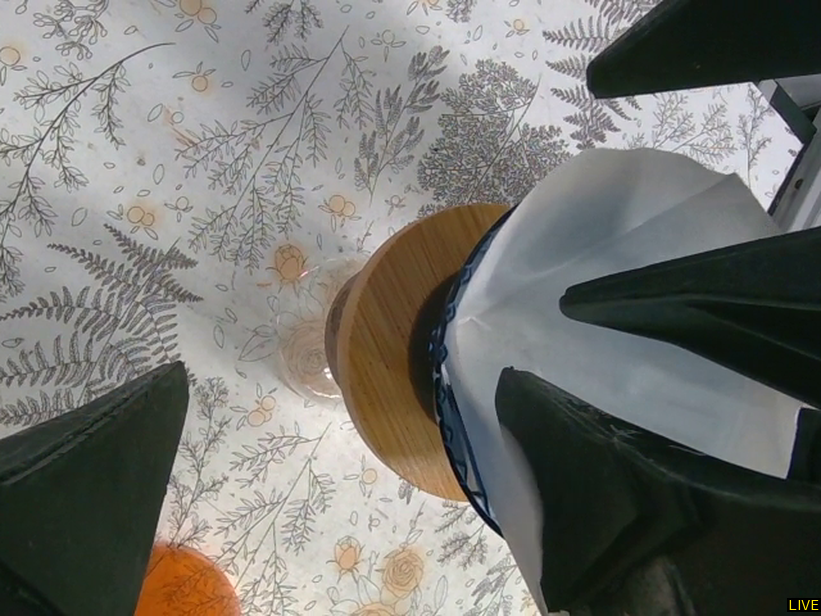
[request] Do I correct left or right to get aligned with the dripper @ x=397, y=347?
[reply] right
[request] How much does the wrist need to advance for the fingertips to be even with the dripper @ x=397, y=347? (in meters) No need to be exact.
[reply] 0.02
